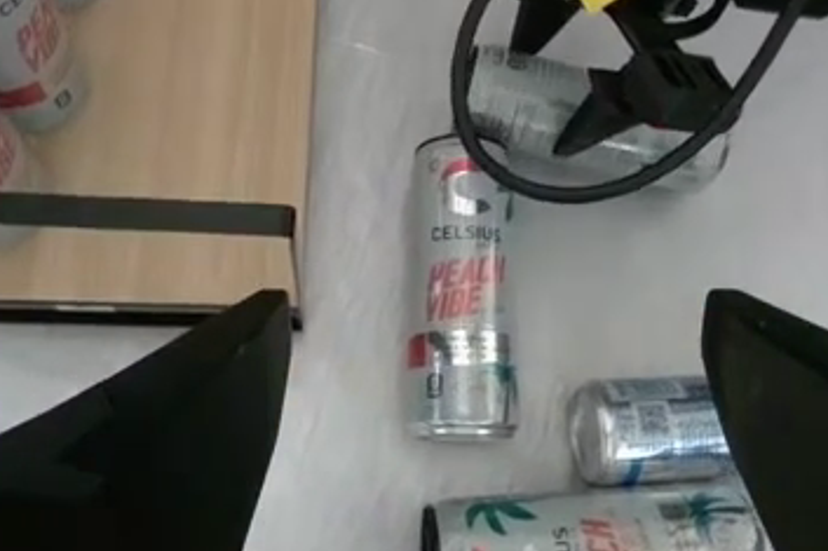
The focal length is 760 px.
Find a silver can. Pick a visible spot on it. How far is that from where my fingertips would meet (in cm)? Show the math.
Where the fingertips would meet: pixel (492, 320), depth ~ 11.0 cm
Silver can: pixel (641, 423), depth ~ 37.3 cm
Ahead = object depth - fingertip depth = 37.3 - 11.0 = 26.3 cm
Right of the fingertips ~ 9.8 cm
Down from the fingertips ~ 9.7 cm
Straight-line distance = sqrt(ahead**2 + right**2 + down**2) = sqrt(26.3**2 + 9.8**2 + 9.7**2) = 29.7 cm
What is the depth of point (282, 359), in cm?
10.0
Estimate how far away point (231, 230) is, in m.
0.250
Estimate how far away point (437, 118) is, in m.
0.482
